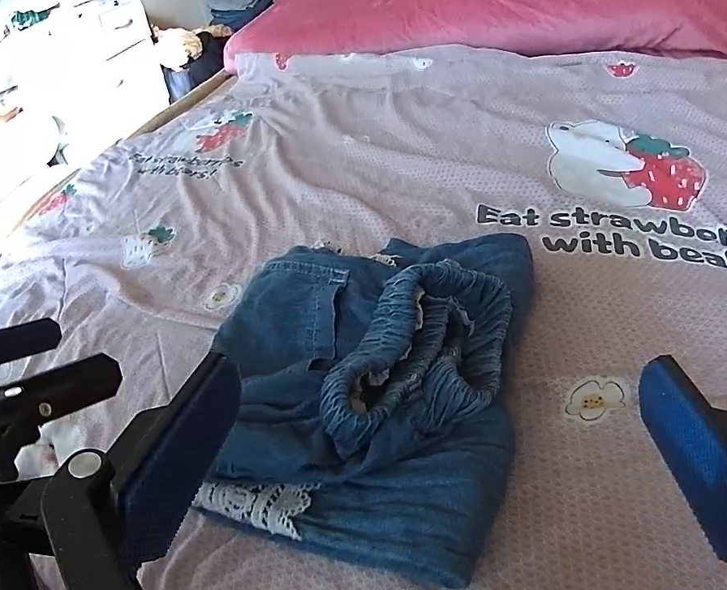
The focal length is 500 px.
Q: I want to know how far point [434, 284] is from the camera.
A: 26.2 cm
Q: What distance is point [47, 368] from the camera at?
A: 38.3 cm
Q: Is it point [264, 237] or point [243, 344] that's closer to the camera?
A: point [243, 344]
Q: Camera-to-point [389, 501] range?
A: 21.1 cm
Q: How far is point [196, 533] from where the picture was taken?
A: 24.5 cm
